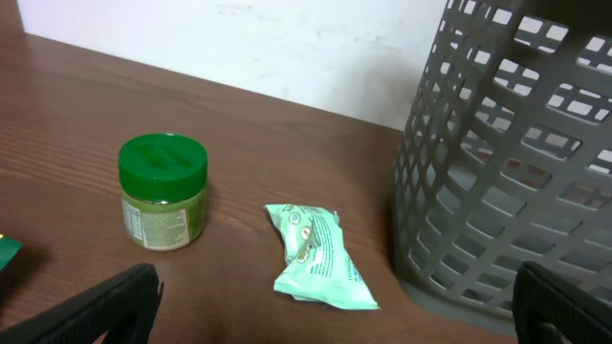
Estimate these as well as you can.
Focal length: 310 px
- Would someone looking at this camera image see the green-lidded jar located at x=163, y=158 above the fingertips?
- Yes.
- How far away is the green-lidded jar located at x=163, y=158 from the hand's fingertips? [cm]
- About 19.2 cm.
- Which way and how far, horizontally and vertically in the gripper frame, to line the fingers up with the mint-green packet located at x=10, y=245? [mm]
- Left 191 mm; down 56 mm.
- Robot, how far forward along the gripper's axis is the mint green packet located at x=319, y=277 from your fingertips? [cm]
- About 10.9 cm.
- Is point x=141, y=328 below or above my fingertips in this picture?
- Below.
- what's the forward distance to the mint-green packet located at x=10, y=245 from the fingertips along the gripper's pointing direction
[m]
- About 0.085 m.
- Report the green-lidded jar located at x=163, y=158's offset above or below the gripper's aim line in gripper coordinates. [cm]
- Down 2.5 cm.
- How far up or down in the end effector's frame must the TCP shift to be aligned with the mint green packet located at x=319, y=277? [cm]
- Down 10.7 cm.
